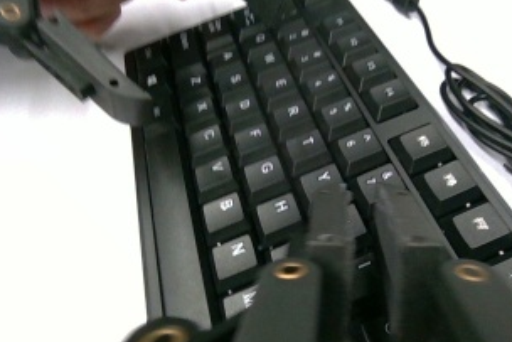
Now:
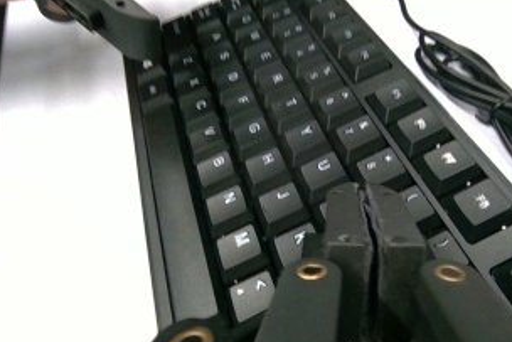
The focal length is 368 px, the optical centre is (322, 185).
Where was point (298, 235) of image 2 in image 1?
hidden
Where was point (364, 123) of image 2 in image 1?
[388, 172]
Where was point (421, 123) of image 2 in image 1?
[451, 178]
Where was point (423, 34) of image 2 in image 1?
[450, 69]
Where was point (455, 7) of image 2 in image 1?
[482, 38]
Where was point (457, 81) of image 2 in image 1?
[486, 126]
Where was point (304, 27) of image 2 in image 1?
[322, 53]
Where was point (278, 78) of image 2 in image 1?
[294, 109]
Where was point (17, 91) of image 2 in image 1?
[3, 95]
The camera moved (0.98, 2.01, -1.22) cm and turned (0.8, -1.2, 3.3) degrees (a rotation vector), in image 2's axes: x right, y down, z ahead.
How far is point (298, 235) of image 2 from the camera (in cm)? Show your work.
Match in image 1: hidden, so can't triangulate
Estimated depth ≈ 12.5 cm
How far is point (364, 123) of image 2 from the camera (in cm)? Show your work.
Match in image 1: (388, 172)
Lens distortion: small
Without the rotation = (388, 172) rotated by (-0.8, 1.2, -3.3) degrees = (395, 173)
Parallax in y = 173 − 123 = 50 px
Pixels from centre = 173 − 185 = -12 px
Depth = (focal length × move down − pixels from centre × move ahead) / parallax = (368 × 2.01 − (-12) × (-1.22)) / 50 = (739.68 − 14.64) / 50 = 725.04 / 50 = 14.5 cm
